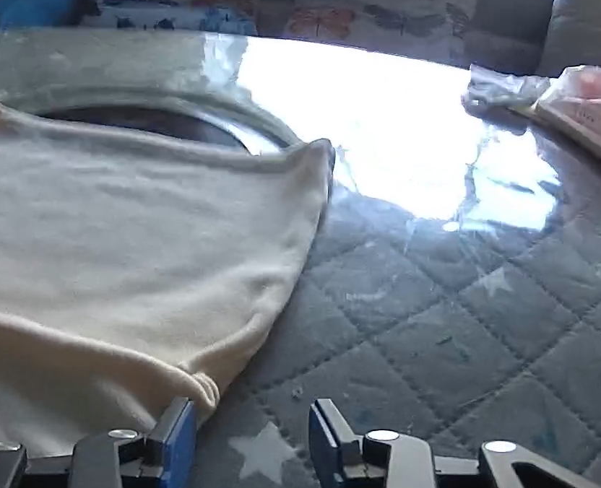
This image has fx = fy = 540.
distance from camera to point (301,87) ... 46.8 cm.
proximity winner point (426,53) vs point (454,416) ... Point (454,416).
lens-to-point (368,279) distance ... 26.1 cm.
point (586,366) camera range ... 22.8 cm.
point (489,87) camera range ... 51.1 cm.
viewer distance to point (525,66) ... 173.6 cm.
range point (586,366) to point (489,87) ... 36.1 cm.
